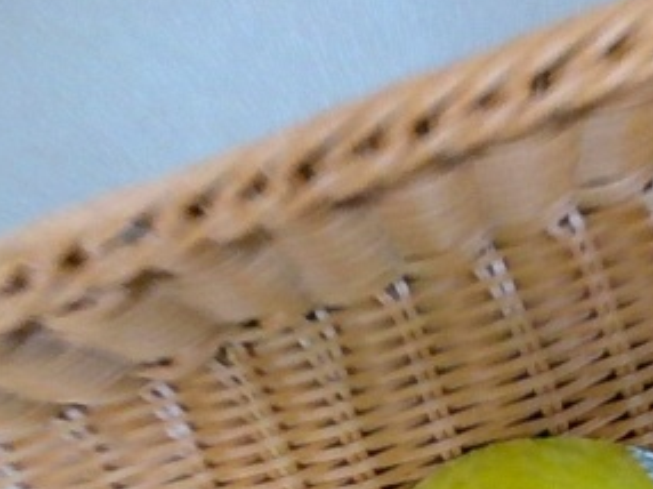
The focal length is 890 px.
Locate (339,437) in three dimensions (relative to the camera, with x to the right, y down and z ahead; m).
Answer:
(0.003, 0.047, 0.214)

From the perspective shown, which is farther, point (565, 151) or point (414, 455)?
point (414, 455)

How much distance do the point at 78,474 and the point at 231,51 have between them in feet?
0.357

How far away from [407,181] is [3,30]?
0.373 ft

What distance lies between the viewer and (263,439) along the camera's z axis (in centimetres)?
21.5

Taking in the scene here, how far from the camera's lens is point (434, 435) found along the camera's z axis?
213 mm

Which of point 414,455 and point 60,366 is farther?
point 414,455

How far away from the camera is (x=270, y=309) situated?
0.202 m

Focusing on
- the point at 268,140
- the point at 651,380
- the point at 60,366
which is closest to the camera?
the point at 268,140

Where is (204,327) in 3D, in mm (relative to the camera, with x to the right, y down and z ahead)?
(-27, 19, 197)

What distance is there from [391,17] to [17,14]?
87 millimetres

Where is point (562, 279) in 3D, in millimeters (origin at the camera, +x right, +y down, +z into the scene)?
(56, 9, 209)

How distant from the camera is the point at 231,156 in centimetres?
15.7

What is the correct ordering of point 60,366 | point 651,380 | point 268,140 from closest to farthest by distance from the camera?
1. point 268,140
2. point 60,366
3. point 651,380

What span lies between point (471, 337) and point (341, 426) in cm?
3.8

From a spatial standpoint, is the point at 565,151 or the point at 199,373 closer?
the point at 565,151

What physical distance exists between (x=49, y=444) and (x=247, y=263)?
0.083 m

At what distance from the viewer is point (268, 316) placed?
0.670 ft

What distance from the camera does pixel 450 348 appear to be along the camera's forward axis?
21.1 centimetres

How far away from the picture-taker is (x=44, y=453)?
21.8 centimetres

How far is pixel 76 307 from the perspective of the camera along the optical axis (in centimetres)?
16.4

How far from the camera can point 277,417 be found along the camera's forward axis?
0.214 metres

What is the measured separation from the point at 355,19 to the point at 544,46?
0.236 feet
